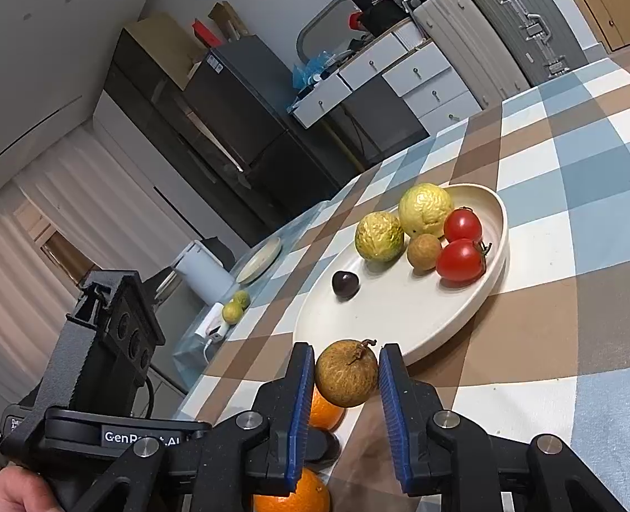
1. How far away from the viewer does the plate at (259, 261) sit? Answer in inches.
51.5 in
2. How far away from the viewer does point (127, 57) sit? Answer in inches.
118.0 in
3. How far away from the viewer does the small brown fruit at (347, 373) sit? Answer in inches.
5.3 in
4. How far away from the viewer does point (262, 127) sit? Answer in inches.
113.3 in
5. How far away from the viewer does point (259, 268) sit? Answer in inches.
48.9 in
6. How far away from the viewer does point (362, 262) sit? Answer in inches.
16.2 in
